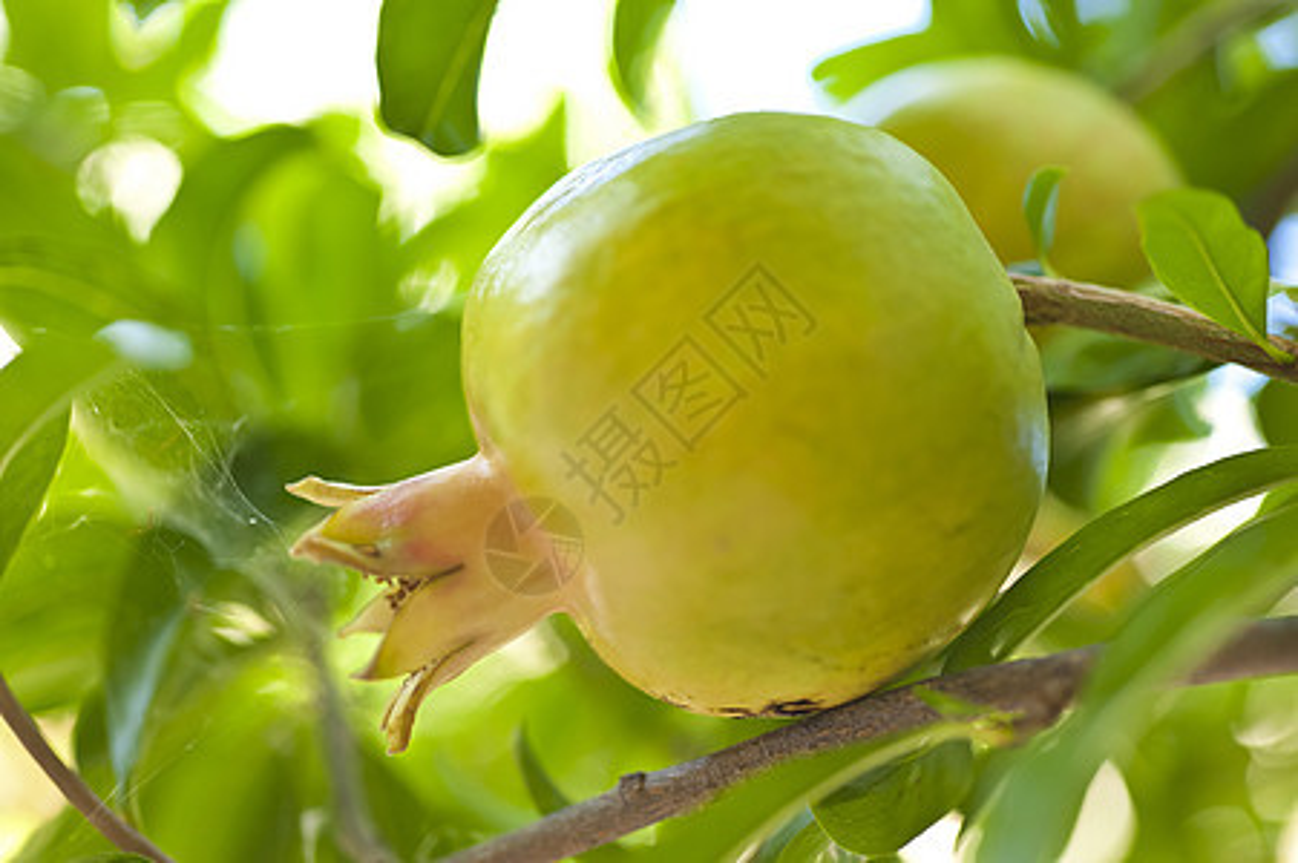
The real-world width of the unripe green pomegranate @ (720, 427) is close to 0.076 metres.
A string stretched from the unripe green pomegranate @ (720, 427) to the green leaf @ (145, 637) would measure 0.117 metres.
Of the two, the unripe green pomegranate @ (720, 427) and the green leaf @ (145, 637), the one nearest the camera is the unripe green pomegranate.
